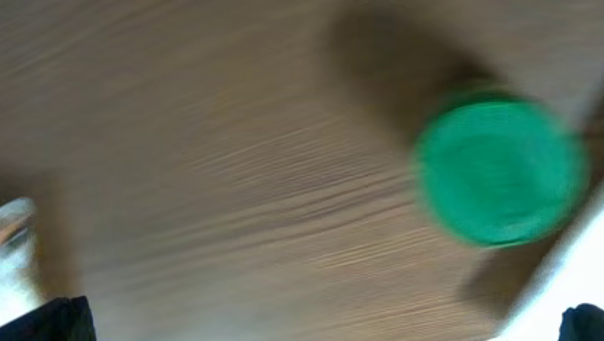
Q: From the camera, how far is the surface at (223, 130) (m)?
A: 0.314 m
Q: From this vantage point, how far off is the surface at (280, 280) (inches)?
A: 13.3 in
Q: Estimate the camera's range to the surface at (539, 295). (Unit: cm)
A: 26.3 cm
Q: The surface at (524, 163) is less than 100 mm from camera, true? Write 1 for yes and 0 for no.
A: 0
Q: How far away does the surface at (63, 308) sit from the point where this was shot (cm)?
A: 9.1 cm
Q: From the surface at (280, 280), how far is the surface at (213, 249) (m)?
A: 0.053 m
